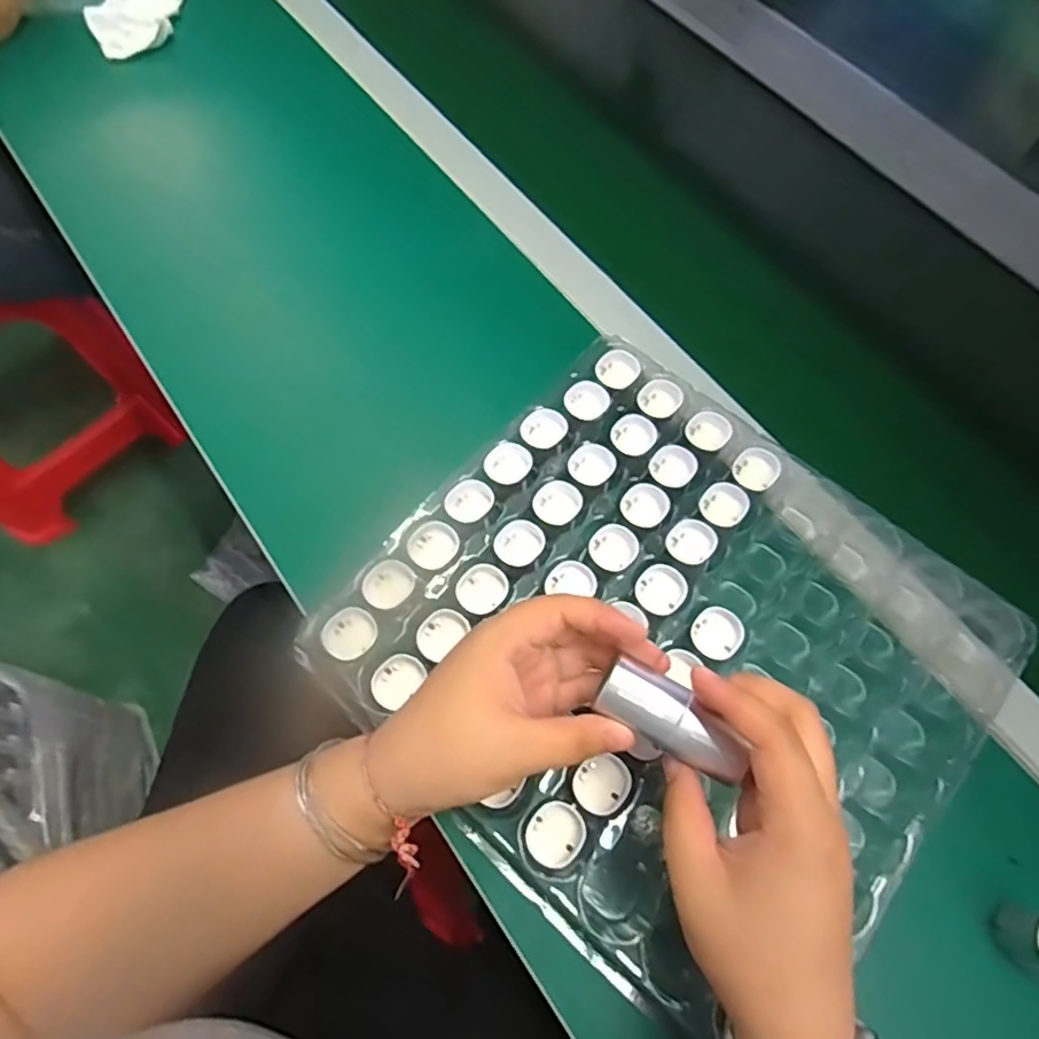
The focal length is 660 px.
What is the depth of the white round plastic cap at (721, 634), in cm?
39.7
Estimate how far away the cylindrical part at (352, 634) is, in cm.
38.1
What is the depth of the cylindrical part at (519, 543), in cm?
40.9
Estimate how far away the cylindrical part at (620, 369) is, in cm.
46.5
